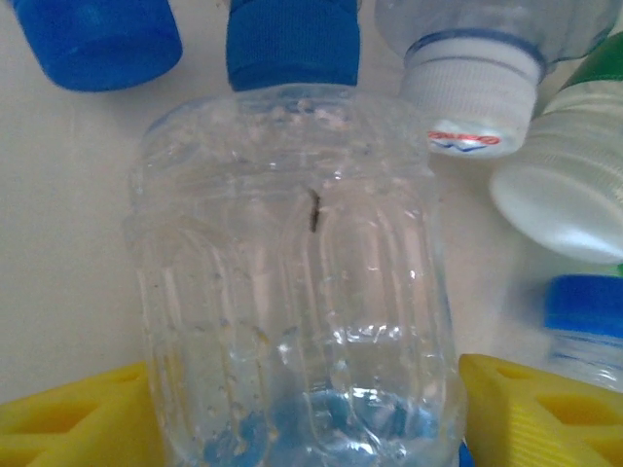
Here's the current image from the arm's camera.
**Which is closer: the spot at pixel x=242, y=19, the spot at pixel x=527, y=232? Answer in a sentence.**
The spot at pixel x=242, y=19 is closer to the camera.

**Which is closer: the spot at pixel x=201, y=32, the spot at pixel x=120, y=436? Answer in a sentence.**
The spot at pixel x=120, y=436 is closer to the camera.

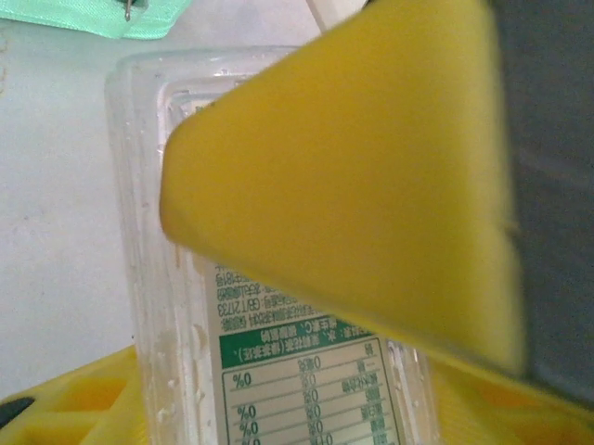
**Which is closer: the spot at pixel x=365, y=372, the spot at pixel x=127, y=61? Answer in a sentence.**
The spot at pixel x=365, y=372 is closer to the camera.

**Which is closer: the spot at pixel x=83, y=262, the spot at pixel x=243, y=411? Answer in a sentence.**
The spot at pixel x=243, y=411 is closer to the camera.

